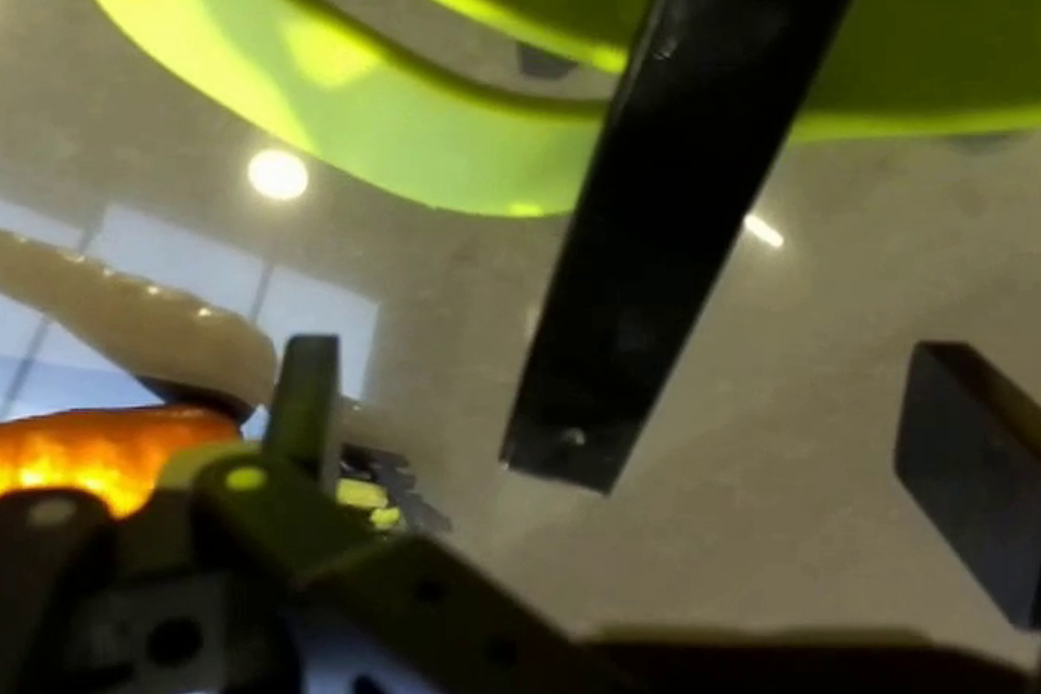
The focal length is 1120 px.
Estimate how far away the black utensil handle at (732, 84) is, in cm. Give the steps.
True size ≈ 1.8 cm
Edge pixels: (637, 41), (797, 115)
Apparent size = √((797 − 637)² + (115 − 41)²) = 176 px
Distance from the camera = focal length × true size ÷ apparent size = 1120 × 1.8 ÷ 176 = 11.5 cm
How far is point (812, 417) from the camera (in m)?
0.328
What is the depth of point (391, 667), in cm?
8.6
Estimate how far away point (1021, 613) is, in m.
0.132
